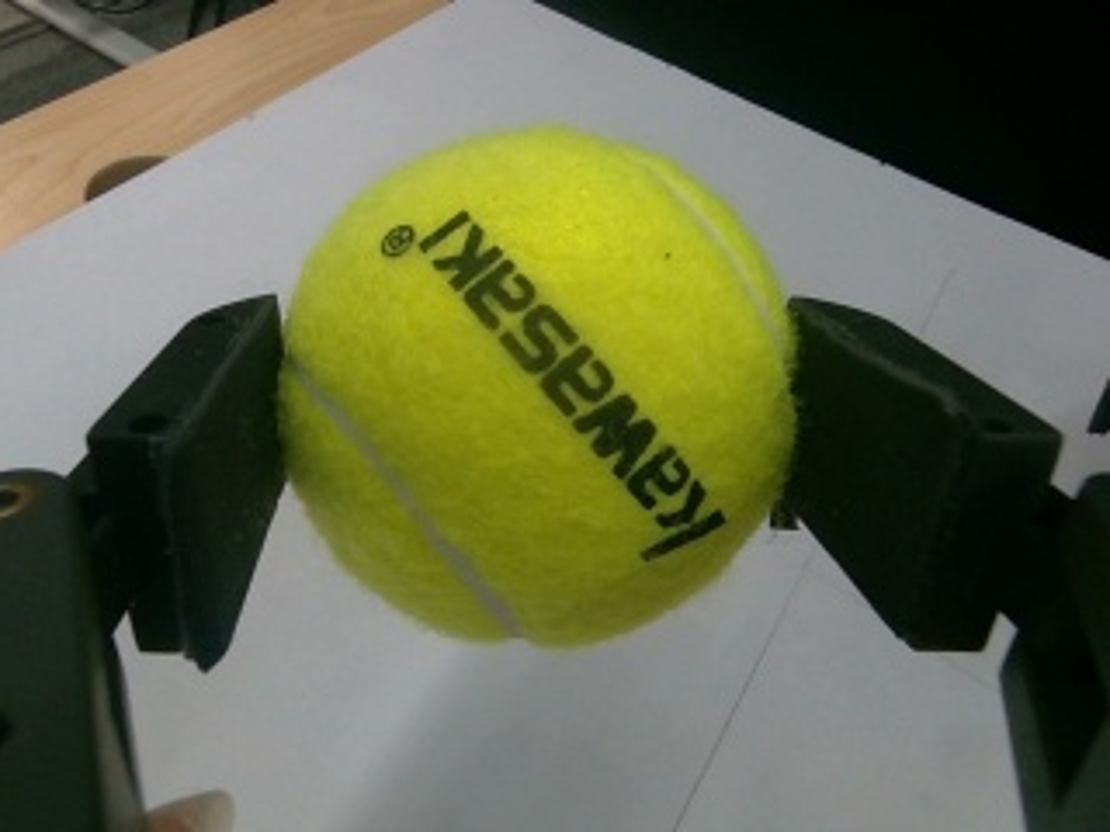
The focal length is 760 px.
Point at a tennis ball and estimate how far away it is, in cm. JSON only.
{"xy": [535, 407], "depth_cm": 8.8}
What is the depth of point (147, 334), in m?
0.27
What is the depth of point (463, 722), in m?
0.20
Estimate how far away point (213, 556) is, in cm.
8.4
